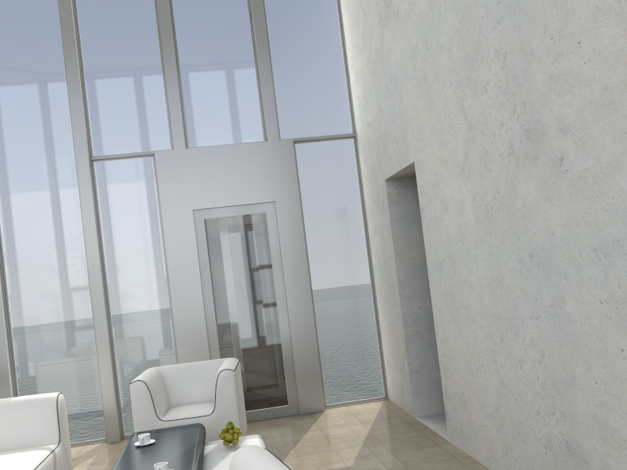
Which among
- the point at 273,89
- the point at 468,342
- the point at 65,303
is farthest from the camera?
the point at 273,89

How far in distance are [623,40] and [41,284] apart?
5509mm

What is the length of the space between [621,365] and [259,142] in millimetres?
4571

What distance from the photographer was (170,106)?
21.4 feet

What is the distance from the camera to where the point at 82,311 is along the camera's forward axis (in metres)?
6.38

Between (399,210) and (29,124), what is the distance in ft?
11.8

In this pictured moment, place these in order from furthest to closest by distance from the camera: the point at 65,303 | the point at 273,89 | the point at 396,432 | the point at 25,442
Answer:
1. the point at 273,89
2. the point at 65,303
3. the point at 396,432
4. the point at 25,442

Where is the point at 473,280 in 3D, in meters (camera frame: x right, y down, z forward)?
(0.98, 0.28, 4.11)

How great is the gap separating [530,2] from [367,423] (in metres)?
3.86

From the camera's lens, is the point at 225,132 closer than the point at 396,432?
No

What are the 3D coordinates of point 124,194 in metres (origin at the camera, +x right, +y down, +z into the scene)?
(-1.84, -0.39, 6.52)

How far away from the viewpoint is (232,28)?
678 centimetres

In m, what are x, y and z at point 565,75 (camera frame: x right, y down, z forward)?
(1.06, -0.67, 2.84)

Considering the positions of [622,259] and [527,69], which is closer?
[622,259]

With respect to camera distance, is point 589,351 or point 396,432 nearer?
point 589,351

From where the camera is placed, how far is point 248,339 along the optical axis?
6.50m

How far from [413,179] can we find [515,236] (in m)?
2.55

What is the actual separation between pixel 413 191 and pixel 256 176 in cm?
159

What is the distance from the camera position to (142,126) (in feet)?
21.6

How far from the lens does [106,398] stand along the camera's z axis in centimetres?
624

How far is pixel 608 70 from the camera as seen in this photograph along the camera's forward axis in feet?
8.35

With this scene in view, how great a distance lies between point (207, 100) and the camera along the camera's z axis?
6695 millimetres

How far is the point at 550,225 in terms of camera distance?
3098 millimetres
